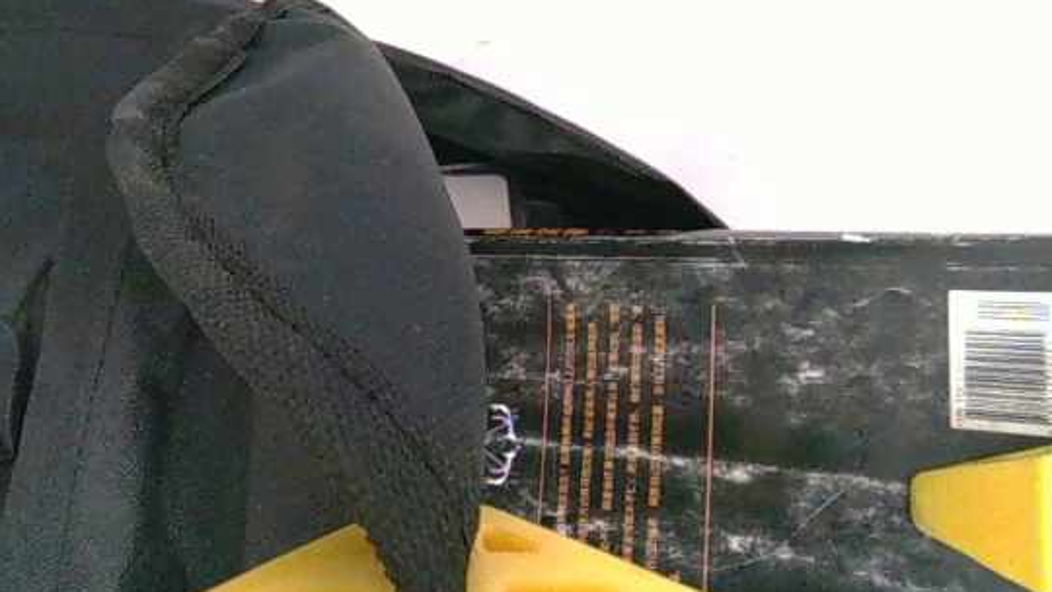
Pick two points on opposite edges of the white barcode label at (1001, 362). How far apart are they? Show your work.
Physical size ≈ 3.8 cm
Endpoints: (1001, 293), (1001, 433)
Size in pixels = 433 − 293 = 140 px
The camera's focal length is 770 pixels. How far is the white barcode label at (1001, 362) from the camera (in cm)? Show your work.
Distance = focal length × physical size ÷ size in pixels = 770 × 3.8 ÷ 140 = 20.9 cm
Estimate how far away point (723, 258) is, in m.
0.24
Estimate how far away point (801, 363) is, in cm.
22.4
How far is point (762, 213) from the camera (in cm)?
45.2
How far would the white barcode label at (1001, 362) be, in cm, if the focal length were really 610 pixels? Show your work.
Distance = focal length × physical size ÷ size in pixels = 610 × 3.8 ÷ 140 = 16.6 cm
